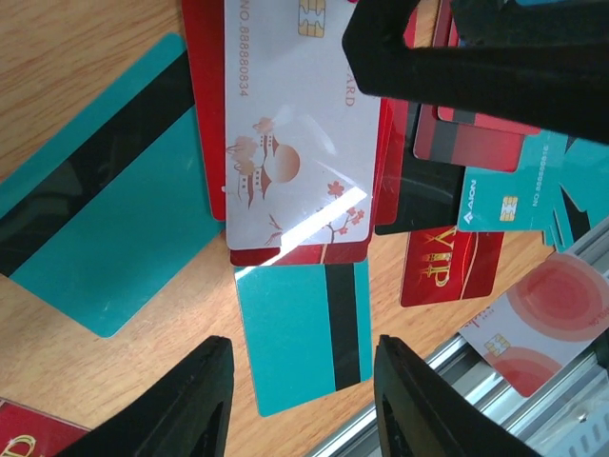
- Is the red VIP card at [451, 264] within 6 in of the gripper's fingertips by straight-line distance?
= yes
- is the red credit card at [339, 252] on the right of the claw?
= yes
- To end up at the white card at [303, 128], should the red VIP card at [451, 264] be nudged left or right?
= left
